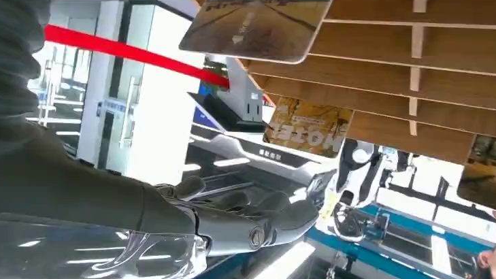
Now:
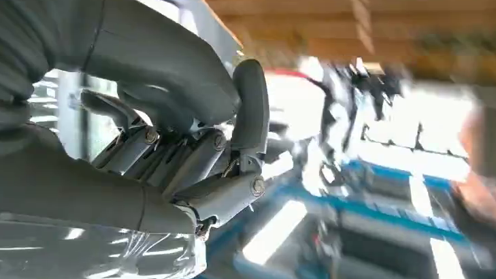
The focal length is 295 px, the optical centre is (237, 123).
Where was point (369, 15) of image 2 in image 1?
[423, 110]
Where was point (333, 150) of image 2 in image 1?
[352, 194]
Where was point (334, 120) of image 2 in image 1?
[356, 164]
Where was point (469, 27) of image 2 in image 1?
out of view
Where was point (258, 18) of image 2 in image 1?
[296, 88]
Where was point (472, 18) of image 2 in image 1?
out of view
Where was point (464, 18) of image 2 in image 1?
out of view
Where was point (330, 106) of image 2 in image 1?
[351, 146]
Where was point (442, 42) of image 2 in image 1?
out of view
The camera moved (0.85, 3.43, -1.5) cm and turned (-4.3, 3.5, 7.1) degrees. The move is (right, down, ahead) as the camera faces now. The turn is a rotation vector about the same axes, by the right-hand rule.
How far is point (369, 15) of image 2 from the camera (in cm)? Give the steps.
Same point in image 1: (423, 110)
Lens distortion: small
With the camera's turn undone = (423, 110) rotated by (4.3, -3.5, -7.1) degrees = (396, 67)
Parallax in y = 67 - 15 = 52 px
Pixels from centre = 67 - 123 = -56 px
Depth = (focal length × move down - pixels from centre × move ahead) / parallax = (295 × 3.43 - (-56) × (-1.5)) / 52 = (1011.85 - 84) / 52 = 927.85 / 52 = 17.8 cm
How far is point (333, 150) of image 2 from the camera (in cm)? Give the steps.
Same point in image 1: (352, 194)
Lens distortion: small
With the camera's turn undone = (352, 194) rotated by (4.3, -3.5, -7.1) degrees = (337, 157)
Parallax in y = 157 - 150 = 7 px, too small to triangulate
Depth by eye ≈ 193.7 cm
